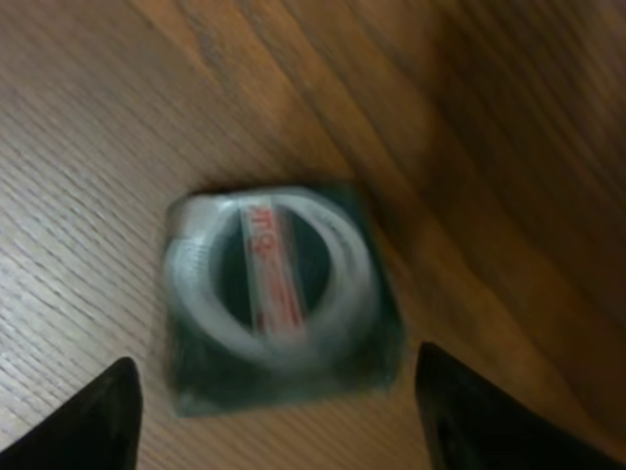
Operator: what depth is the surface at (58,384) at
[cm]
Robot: 14.9 cm
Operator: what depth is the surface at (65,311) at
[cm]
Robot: 14.5 cm
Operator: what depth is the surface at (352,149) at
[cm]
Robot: 15.9 cm
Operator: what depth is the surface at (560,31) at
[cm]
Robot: 16.9 cm
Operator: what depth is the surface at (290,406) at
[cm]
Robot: 17.1 cm
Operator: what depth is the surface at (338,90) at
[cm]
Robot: 15.4 cm
